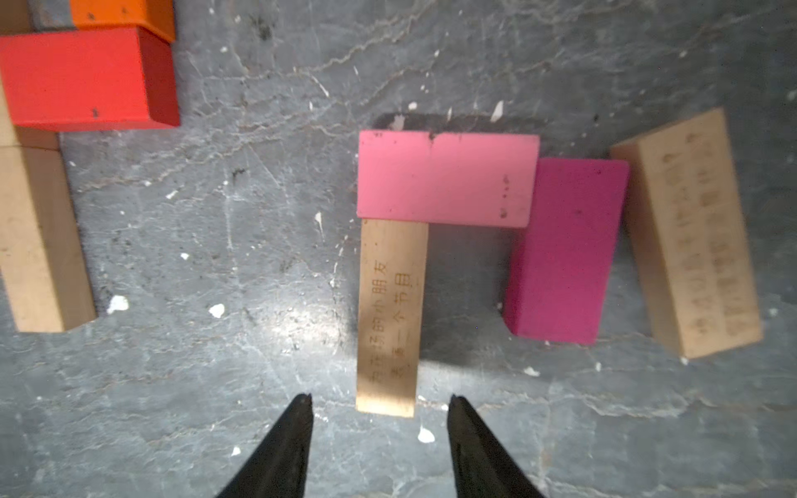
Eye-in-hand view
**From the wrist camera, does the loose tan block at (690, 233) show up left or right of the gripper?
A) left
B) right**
B) right

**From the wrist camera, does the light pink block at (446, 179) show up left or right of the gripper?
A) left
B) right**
B) right

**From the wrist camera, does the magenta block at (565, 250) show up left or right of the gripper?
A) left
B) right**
B) right

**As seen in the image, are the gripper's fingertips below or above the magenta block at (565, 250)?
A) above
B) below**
B) below

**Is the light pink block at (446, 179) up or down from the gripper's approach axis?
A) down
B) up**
B) up

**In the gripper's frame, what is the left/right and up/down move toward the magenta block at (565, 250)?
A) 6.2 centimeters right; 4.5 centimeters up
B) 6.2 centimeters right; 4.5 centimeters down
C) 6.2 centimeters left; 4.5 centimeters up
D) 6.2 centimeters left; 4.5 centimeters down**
A) 6.2 centimeters right; 4.5 centimeters up

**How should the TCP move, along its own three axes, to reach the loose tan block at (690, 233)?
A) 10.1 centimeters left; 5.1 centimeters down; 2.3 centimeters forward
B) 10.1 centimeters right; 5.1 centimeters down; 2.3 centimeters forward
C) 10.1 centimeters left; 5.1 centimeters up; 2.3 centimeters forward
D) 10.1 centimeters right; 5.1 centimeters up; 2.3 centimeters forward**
D) 10.1 centimeters right; 5.1 centimeters up; 2.3 centimeters forward

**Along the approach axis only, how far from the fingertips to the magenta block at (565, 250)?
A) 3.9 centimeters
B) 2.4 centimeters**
B) 2.4 centimeters

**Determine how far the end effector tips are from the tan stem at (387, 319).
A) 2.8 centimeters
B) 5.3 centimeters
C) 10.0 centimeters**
A) 2.8 centimeters

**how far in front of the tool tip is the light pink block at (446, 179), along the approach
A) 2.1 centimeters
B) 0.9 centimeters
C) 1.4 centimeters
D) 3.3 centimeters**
D) 3.3 centimeters

